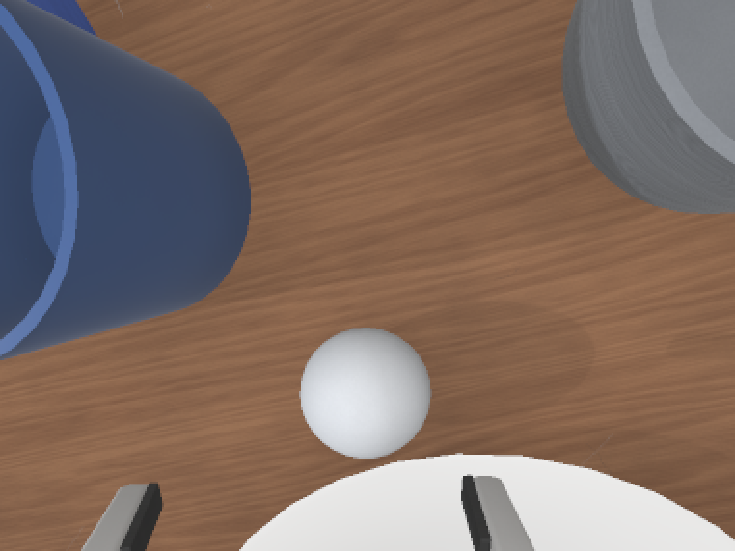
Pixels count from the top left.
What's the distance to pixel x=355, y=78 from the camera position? Close to 20.5 centimeters.
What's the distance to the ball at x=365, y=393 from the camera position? Close to 16.9 centimeters.
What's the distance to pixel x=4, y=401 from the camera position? Close to 24.0 centimeters.
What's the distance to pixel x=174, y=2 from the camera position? Close to 21.4 centimeters.
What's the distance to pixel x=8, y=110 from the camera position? Close to 20.3 centimeters.
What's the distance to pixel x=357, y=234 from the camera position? Close to 20.9 centimeters.
